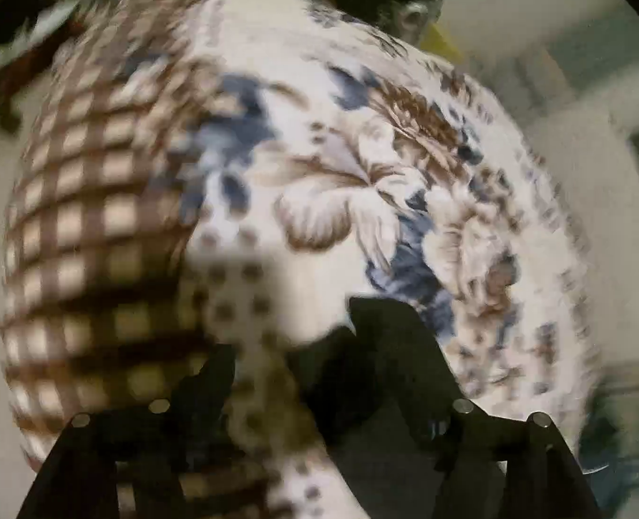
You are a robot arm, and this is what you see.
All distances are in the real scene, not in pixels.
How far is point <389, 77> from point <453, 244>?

Approximately 7.9 in.

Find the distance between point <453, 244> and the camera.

Approximately 9.7 in.

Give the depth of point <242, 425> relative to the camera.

Approximately 4.8 in.

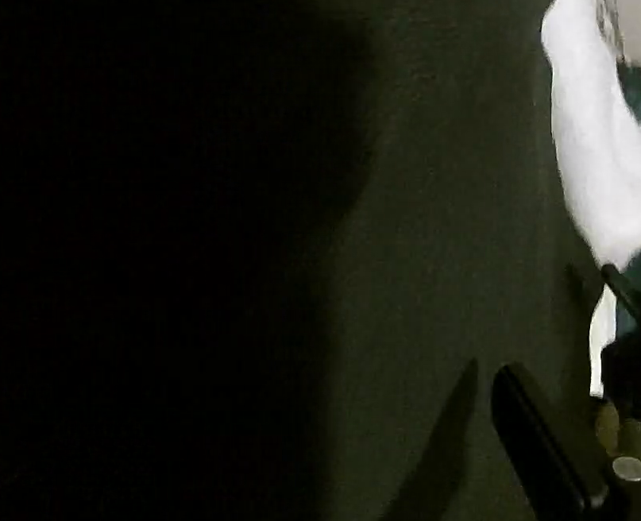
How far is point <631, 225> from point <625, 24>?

Approximately 47.1 in.

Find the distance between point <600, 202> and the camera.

Approximately 12.1 in.

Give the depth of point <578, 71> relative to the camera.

Approximately 11.2 in.

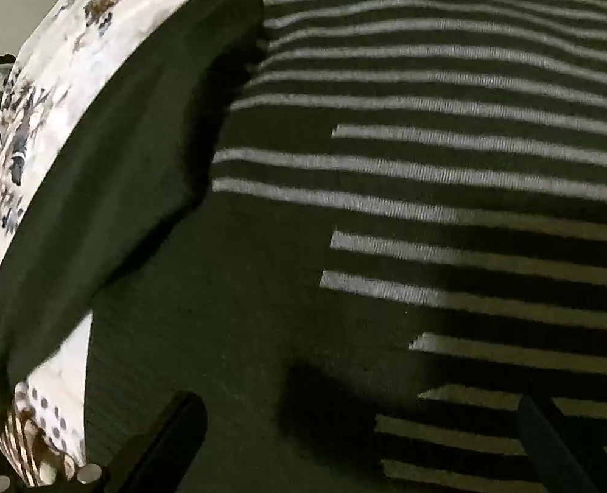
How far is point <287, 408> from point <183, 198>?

Approximately 4.8 in.

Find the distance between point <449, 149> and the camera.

Approximately 6.3 in.

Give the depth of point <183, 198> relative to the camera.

Approximately 7.9 in.

